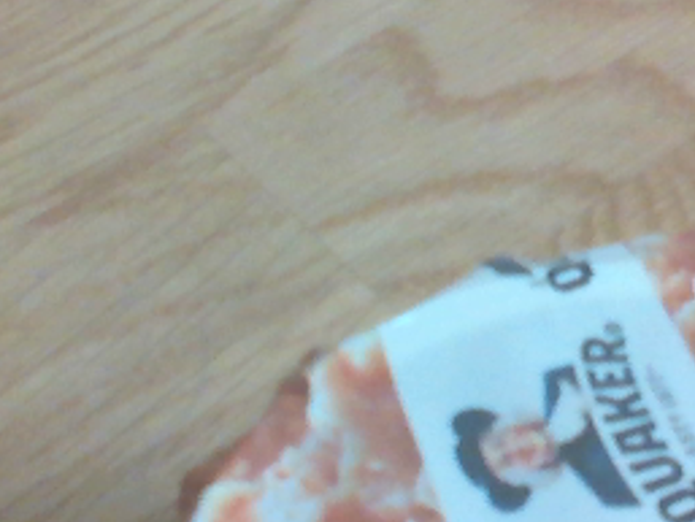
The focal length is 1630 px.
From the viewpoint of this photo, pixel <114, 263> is 27 centimetres away.
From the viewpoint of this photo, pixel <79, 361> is 26 centimetres away.
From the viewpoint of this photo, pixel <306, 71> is 30 centimetres away.
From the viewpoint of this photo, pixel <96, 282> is 27 centimetres away.
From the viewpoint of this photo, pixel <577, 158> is 29 centimetres away.
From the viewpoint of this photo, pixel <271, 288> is 27 centimetres away.
